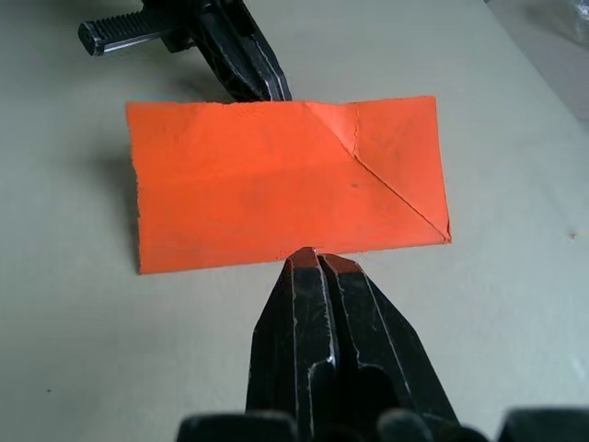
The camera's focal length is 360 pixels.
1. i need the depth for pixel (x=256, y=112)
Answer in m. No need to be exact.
0.16 meters
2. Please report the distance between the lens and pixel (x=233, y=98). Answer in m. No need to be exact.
0.21 meters
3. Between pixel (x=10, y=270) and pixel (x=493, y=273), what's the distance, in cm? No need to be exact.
22 centimeters
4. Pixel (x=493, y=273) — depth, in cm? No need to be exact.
18 centimeters
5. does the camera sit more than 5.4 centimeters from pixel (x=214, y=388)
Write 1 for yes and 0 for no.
1
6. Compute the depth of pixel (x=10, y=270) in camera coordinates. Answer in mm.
144 millimeters
